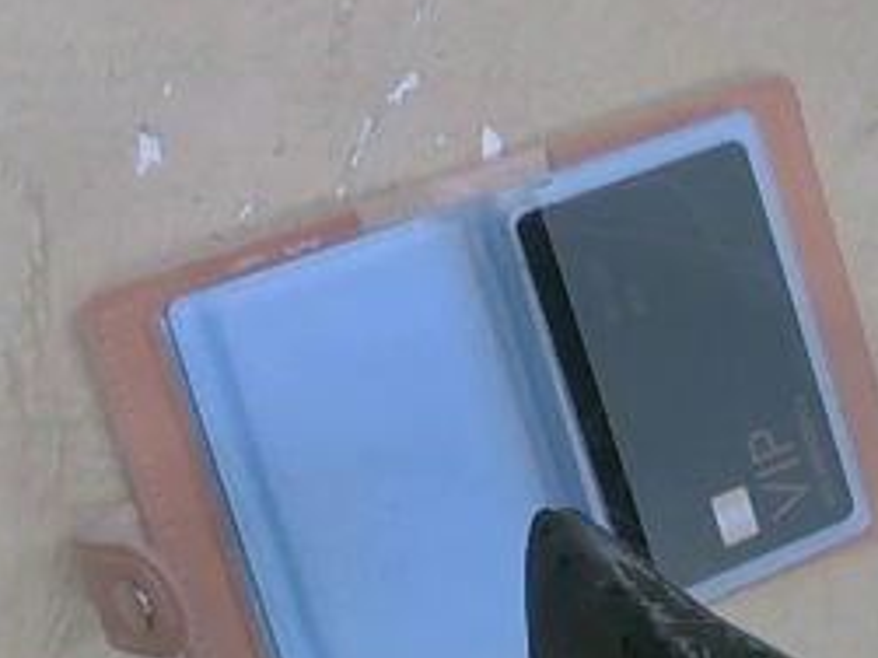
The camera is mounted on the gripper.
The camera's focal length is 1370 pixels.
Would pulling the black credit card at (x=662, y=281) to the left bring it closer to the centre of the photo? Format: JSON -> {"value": "yes"}
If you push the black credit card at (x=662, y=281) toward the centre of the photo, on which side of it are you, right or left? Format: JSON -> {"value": "right"}
